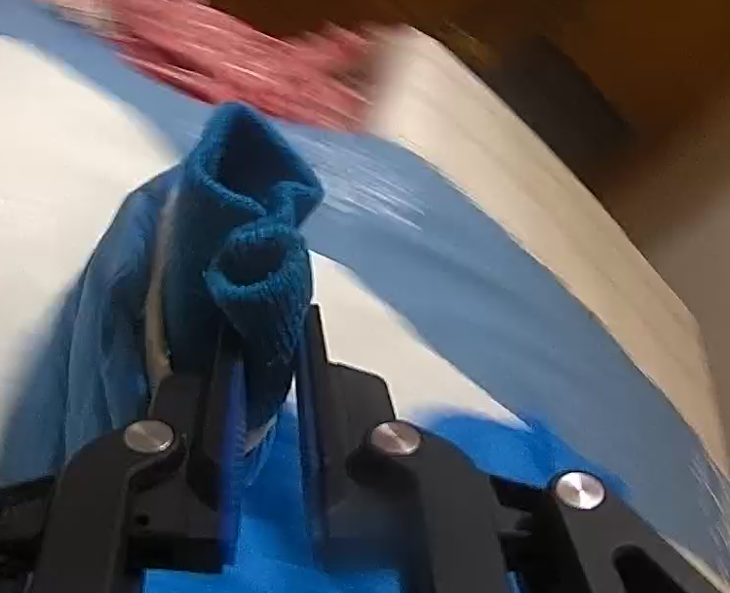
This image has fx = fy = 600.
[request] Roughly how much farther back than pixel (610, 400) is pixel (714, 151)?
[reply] About 160.5cm
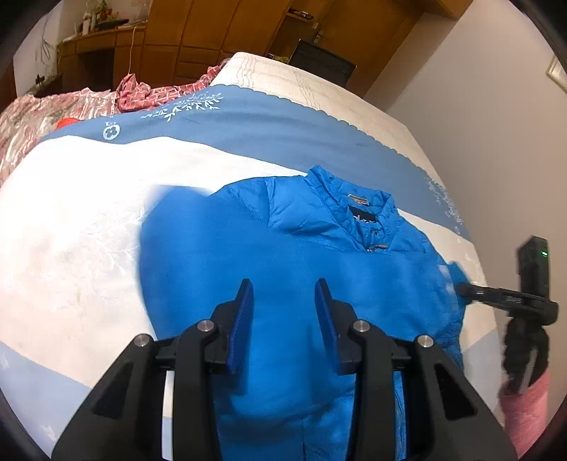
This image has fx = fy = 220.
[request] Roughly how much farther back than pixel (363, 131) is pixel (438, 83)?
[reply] About 55.0cm
